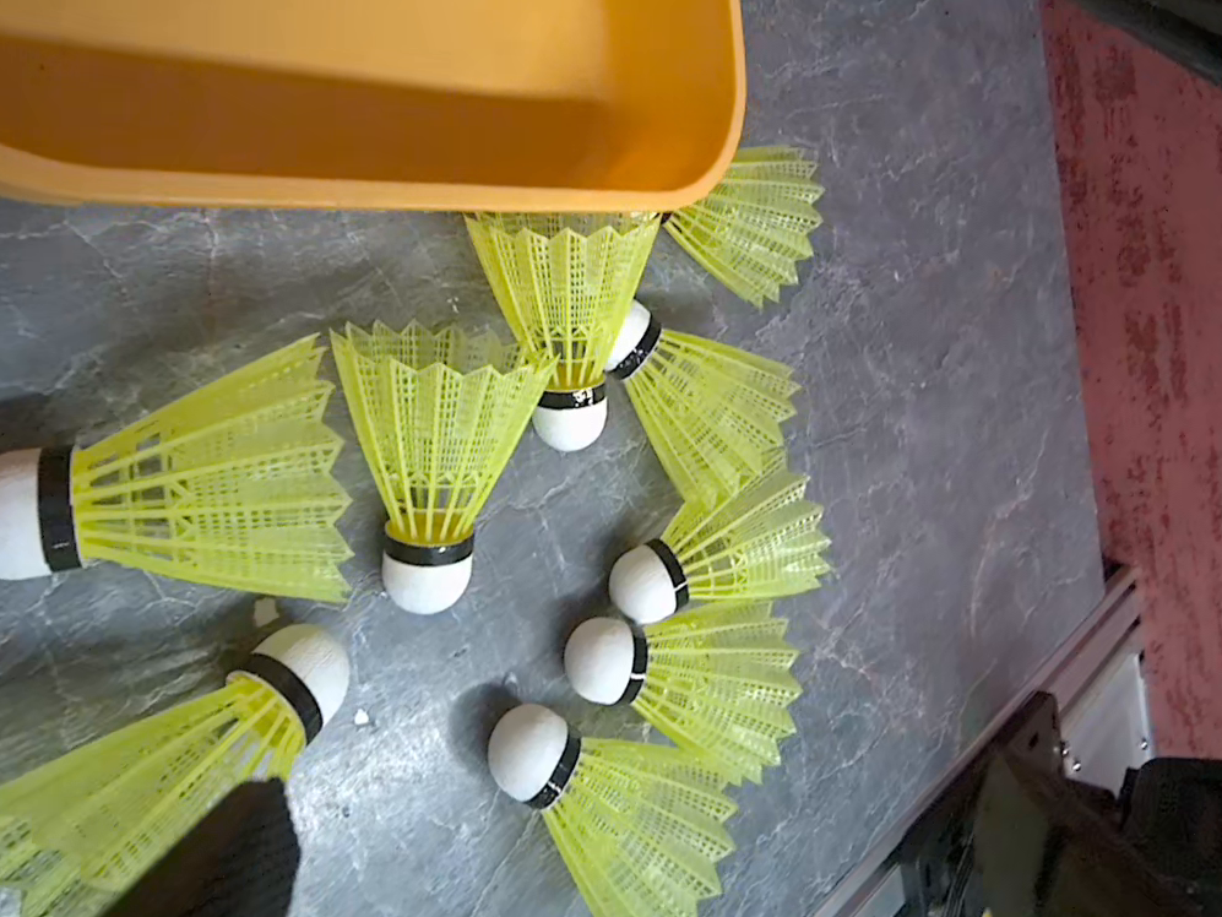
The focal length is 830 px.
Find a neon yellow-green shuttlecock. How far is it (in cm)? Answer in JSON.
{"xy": [743, 233], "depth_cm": 32.6}
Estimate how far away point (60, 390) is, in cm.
20.0
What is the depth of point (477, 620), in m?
0.276
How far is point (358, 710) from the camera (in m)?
0.247
